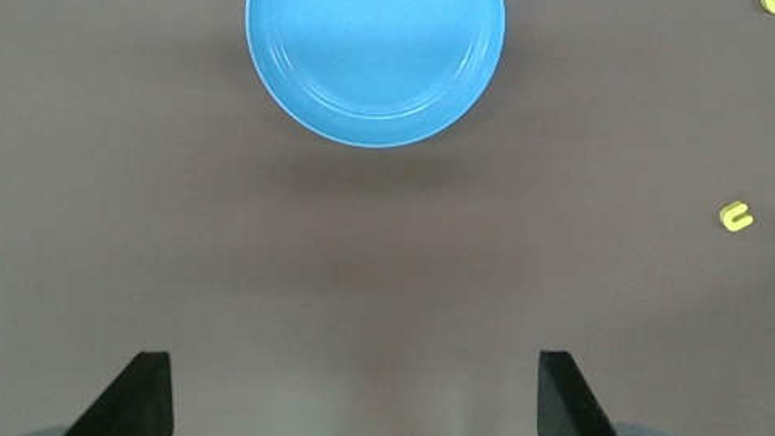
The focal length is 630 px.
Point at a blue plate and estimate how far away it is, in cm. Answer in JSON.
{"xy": [375, 18], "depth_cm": 49.1}
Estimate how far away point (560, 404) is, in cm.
12.7
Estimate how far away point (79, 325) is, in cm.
58.8
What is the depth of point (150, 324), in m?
0.588
